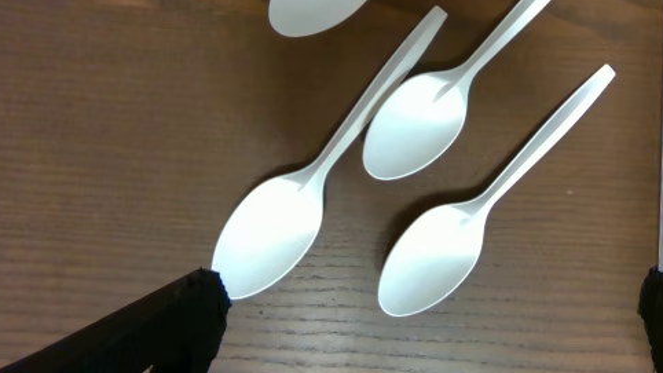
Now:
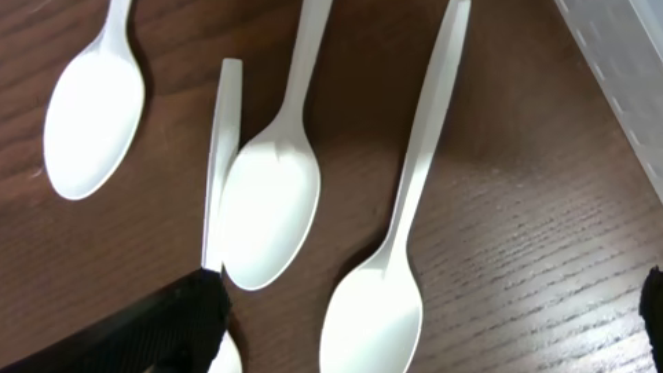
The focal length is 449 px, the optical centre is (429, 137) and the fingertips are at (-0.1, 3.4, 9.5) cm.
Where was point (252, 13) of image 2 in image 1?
out of view
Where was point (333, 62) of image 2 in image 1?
[508, 58]
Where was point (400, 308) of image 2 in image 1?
[462, 251]
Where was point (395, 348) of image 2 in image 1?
[439, 280]
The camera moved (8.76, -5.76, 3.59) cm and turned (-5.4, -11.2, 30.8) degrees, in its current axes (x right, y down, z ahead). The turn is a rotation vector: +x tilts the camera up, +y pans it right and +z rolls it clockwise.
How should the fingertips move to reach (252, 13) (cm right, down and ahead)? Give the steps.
In image 1: out of view, so can't triangulate
Depth by eye ≈ 17.9 cm
Right of the camera = (x - centre x) · depth / focal length = (252 - 429) · 17.9 / 449 = -7.1 cm
Down from the camera = (y - centre y) · depth / focal length = (13 - 137) · 17.9 / 449 = -4.9 cm
Offset = (right, down, depth) - fingertips = (-7.1, -4.9, 17.9) - (-0.1, 3.4, 9.5) = (-7.0, -8.3, 8.4) cm
Between the fingers? no
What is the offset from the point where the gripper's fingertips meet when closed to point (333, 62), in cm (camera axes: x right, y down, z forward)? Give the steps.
In image 1: (508, 58)
Lens distortion: small
Without the rotation = (508, 58) rotated by (5.4, 11.2, -30.8) degrees = (533, -45)
Shift in x = 533 - 333 = 200 px
Pixels from centre = 533 - 429 = 104 px
Depth = (focal length · move right - pixels from centre · move ahead) / shift = (449 · 8.76 - 104 · 3.59) / 200 = (3933.24 - 373.36) / 200 = 3559.88 / 200 = 17.8 cm
Right of the camera = (x - centre x) · depth / focal length = (333 - 429) · 17.8 / 449 = -3.8 cm
Down from the camera = (y - centre y) · depth / focal length = (62 - 137) · 17.8 / 449 = -3.0 cm
Offset = (right, down, depth) - fingertips = (-3.8, -3.0, 17.8) - (-0.1, 3.4, 9.5) = (-3.7, -6.4, 8.3) cm
Between the fingers? no
